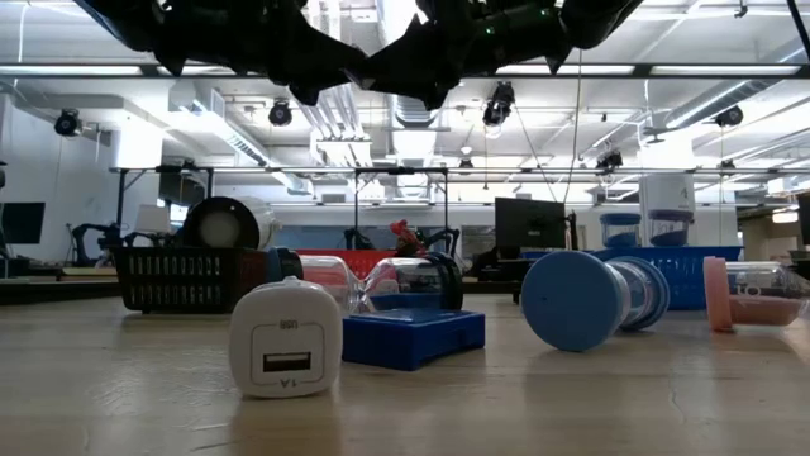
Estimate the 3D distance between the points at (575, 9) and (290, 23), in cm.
27.3
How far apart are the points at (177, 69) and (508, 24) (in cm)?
35.0
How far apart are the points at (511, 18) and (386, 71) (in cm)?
13.4
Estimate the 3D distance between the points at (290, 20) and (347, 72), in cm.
7.7
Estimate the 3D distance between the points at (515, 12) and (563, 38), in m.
0.06
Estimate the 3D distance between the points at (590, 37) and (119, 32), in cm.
48.4
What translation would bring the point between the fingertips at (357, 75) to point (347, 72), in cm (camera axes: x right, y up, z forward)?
-1.3, 0.8, 1.5
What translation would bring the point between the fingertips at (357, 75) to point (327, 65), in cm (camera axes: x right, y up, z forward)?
-2.8, 0.3, -1.9
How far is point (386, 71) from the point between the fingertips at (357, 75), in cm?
3.9
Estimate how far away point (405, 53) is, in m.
0.40
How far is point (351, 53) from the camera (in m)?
0.40
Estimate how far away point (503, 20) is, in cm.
40.4
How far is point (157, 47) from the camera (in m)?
0.42
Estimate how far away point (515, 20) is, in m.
0.41
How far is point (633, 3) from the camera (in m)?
0.41
